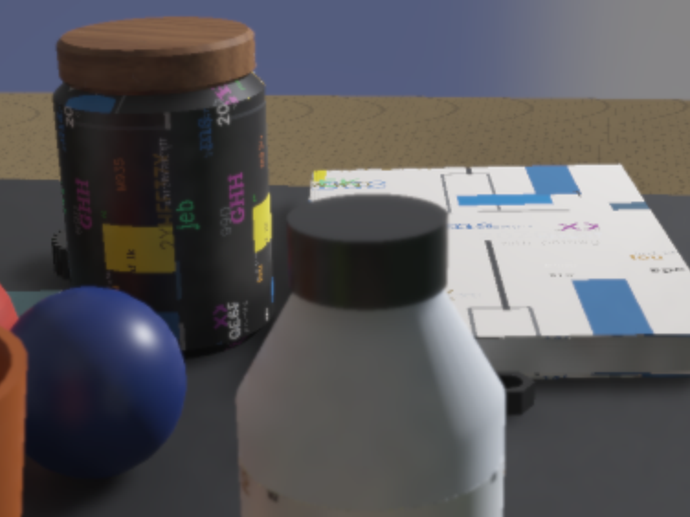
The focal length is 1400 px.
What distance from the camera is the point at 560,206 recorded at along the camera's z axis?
0.613m

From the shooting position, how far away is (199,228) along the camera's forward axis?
0.481 metres

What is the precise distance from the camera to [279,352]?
26.1 cm

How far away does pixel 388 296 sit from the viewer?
9.88 inches

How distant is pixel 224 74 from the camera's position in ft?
1.558

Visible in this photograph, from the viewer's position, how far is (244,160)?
0.487m

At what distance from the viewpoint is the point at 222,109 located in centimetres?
47.4

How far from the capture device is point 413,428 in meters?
0.250

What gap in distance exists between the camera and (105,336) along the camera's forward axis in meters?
0.389
